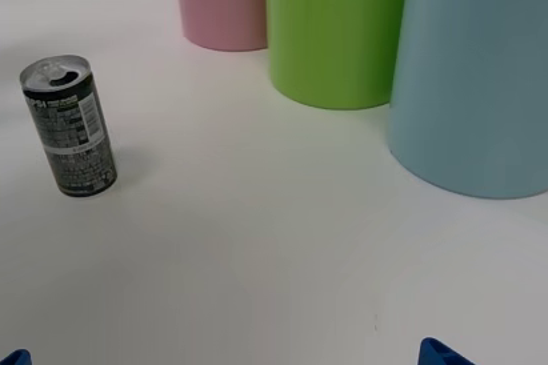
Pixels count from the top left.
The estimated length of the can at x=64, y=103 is 0.11 m.
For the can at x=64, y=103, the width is 0.05 m.
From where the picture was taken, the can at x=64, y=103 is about 0.36 m away.
